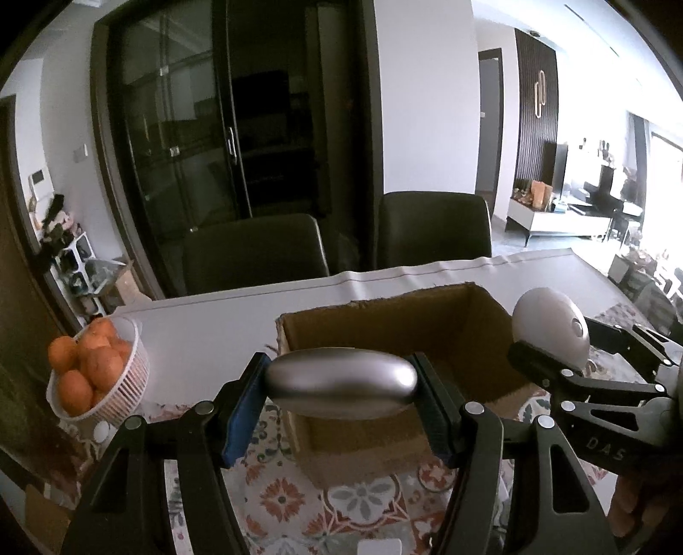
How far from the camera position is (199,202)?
1276mm

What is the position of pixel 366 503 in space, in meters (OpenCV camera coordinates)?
(0.031, 0.237, 0.219)

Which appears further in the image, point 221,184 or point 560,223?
point 560,223

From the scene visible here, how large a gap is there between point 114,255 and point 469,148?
7.311ft

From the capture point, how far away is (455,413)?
6.9 cm

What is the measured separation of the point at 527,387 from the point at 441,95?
141.7cm

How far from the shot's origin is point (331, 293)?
52.9cm

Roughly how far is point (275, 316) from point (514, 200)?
266.3 centimetres

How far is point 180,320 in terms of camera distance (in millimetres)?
483

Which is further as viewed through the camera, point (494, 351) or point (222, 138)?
point (222, 138)

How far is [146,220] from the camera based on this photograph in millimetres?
1242

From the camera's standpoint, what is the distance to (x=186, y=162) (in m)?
1.122

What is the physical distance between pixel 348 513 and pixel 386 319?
0.227 metres

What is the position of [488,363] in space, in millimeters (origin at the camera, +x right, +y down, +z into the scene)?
(179, 87, 267)

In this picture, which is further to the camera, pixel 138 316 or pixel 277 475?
pixel 138 316

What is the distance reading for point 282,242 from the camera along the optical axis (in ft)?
1.942

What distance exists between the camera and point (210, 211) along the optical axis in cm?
132.2
